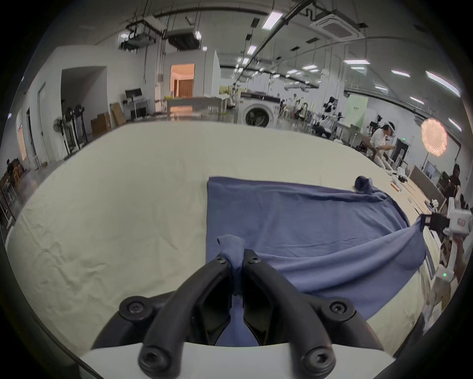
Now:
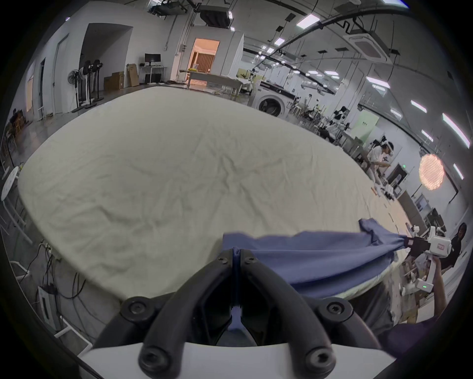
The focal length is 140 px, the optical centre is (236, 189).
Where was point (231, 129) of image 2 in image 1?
[193, 169]
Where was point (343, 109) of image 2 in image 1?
[331, 100]
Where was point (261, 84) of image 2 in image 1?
[242, 94]
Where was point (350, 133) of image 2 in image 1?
[344, 122]
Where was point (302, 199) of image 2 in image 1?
hidden
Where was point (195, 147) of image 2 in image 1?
[127, 230]
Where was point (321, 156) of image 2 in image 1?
[332, 167]
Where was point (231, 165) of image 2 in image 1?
[178, 261]
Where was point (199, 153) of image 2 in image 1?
[130, 241]
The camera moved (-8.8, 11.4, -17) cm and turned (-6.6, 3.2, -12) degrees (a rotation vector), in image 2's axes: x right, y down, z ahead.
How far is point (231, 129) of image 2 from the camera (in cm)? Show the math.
In image 1: (193, 169)
Lens distortion: small
Corrected for the turn = (193, 169) rotated by (6.6, -3.2, 12) degrees = (190, 142)
Shift in x = 190 - 231 = -41 px
Pixels from centre = 190 - 236 = -46 px
Depth = (focal length · move right - pixels from centre · move ahead) / shift = (140 · (-8.8) - (-46) · (-17)) / (-41) = (-1232 - 782) / (-41) = -2014 / (-41) = 49.1 cm
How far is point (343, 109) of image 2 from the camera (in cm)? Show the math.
In image 1: (331, 100)
Lens distortion: too large to triangulate
Estimated depth ≈ 348.1 cm
